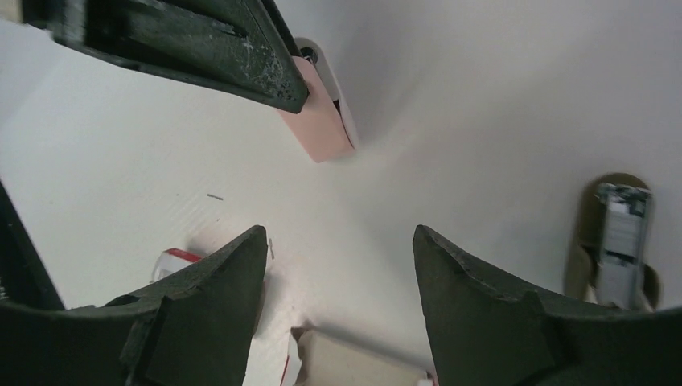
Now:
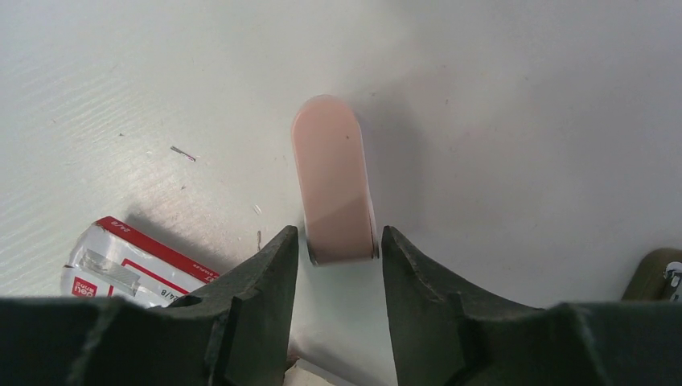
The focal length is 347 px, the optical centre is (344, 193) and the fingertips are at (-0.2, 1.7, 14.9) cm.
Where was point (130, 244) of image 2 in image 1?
[188, 261]
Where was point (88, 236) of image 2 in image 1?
[161, 261]
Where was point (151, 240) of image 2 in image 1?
[199, 257]
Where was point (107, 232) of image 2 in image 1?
[172, 256]
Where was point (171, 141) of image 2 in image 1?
[206, 191]
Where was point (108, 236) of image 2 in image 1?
[171, 256]
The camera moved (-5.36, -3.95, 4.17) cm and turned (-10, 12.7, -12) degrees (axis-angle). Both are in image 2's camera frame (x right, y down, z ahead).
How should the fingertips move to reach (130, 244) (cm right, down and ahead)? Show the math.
Match in image 1: (188, 261)
Lens distortion: small
Corrected for the turn = (188, 261) rotated by (10, -12.7, 12) degrees = (80, 158)
Shift in y = 158 − 244 = -86 px
Pixels from centre = 158 − 193 = -35 px
Depth = (focal length × move down − pixels from centre × move ahead) ÷ shift = (347 × (-3.95) − (-35) × 4.17) ÷ (-86) = (-1370.65 − (-145.95)) ÷ (-86) = -1224.7 ÷ (-86) = 14.2 cm
Right of the camera = (x − centre x) × depth ÷ focal length = (130 − 344) × 14.2 ÷ 347 = -8.8 cm
Down from the camera = (y − centre y) × depth ÷ focal length = (244 − 193) × 14.2 ÷ 347 = 2.1 cm
Offset = (right, down, depth) − fingertips = (-8.8, 2.1, 14.2) − (-0.2, 1.7, 14.9) = (-8.6, 0.4, -0.7) cm
Between the fingers? no
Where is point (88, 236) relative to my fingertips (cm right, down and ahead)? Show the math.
Match in image 1: (161, 261)
Lens distortion: small
Corrected for the turn = (161, 261) rotated by (10, -12.7, 12) degrees = (45, 152)
Shift in y = 152 − 236 = -84 px
Pixels from centre = 152 − 193 = -41 px
Depth = (focal length × move down − pixels from centre × move ahead) ÷ shift = (347 × (-3.95) − (-41) × 4.17) ÷ (-84) = (-1370.65 − (-170.97)) ÷ (-84) = -1199.68 ÷ (-84) = 14.3 cm
Right of the camera ≈ -10.7 cm
Down from the camera ≈ 1.8 cm
Offset = (right, down, depth) − fingertips = (-10.7, 1.8, 14.3) − (-0.2, 1.7, 14.9) = (-10.5, 0.1, -0.6) cm
Between the fingers? no
